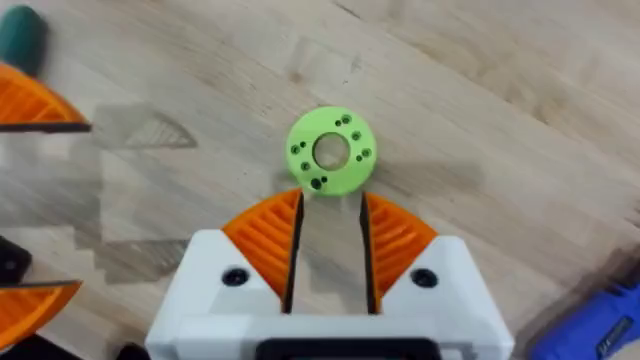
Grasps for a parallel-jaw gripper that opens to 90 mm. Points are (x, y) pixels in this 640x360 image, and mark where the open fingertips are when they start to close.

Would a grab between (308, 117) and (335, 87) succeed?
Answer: No

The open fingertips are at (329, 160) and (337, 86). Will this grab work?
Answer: Yes

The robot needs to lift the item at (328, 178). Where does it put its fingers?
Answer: [[327, 159], [334, 89]]

